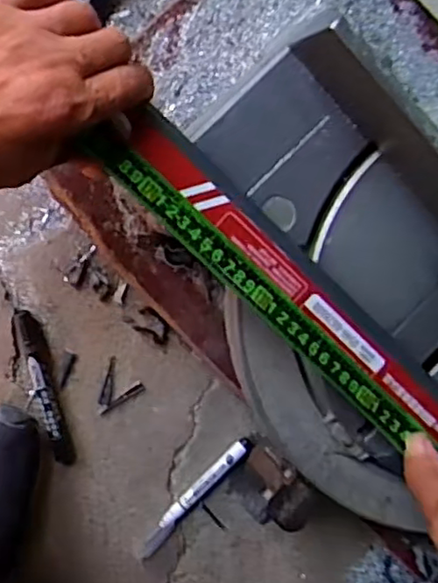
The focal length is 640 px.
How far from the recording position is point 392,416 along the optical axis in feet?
1.487

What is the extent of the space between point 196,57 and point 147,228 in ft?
0.450

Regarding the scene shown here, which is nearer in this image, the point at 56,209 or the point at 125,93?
the point at 125,93

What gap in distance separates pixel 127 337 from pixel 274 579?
0.883 feet

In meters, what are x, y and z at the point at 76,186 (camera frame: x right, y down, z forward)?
(-0.108, -0.079, 0.474)

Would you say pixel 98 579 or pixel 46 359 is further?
pixel 98 579

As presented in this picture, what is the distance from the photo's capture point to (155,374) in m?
0.556

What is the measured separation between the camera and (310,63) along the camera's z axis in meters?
0.421

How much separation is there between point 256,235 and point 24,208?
20.5 centimetres

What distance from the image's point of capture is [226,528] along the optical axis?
0.606m

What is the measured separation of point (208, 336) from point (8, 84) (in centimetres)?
27.1

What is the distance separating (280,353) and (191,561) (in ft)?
0.781

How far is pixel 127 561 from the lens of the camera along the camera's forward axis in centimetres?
58.4

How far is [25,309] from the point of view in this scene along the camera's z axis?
518 mm

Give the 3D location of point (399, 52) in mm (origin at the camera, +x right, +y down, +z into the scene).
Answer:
(146, -193, 517)

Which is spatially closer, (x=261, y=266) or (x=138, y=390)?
(x=261, y=266)

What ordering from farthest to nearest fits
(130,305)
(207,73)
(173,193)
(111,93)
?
1. (130,305)
2. (207,73)
3. (173,193)
4. (111,93)

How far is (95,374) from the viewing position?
0.542 m

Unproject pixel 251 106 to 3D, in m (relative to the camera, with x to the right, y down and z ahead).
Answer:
(0.021, -0.121, 0.414)

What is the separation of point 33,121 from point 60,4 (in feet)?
0.243

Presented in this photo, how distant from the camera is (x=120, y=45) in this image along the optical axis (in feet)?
1.120

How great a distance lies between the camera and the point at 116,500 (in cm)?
57.4

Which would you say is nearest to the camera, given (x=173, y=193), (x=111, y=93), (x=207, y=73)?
(x=111, y=93)
